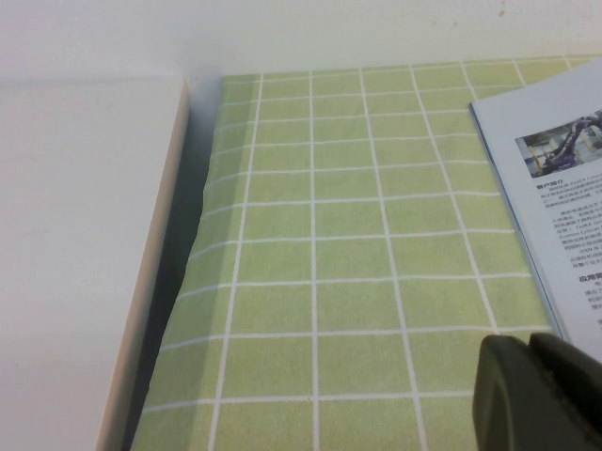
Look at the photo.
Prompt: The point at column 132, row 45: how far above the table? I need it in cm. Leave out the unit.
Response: 3.7

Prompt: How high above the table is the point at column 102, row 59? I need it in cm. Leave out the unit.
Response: 2.4

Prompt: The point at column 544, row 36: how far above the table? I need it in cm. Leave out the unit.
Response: 1.8

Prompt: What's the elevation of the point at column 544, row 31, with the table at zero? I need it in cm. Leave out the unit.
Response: 2.3

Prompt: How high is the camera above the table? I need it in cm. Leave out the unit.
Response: 24.6

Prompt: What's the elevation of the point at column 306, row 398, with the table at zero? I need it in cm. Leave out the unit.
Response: 0.0

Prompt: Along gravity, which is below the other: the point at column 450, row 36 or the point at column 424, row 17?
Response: point at column 450, row 36

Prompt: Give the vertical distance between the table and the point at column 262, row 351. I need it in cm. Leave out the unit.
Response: 0.0

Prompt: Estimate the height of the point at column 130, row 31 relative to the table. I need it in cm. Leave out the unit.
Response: 5.1

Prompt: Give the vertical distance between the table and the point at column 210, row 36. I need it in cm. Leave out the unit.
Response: 4.1

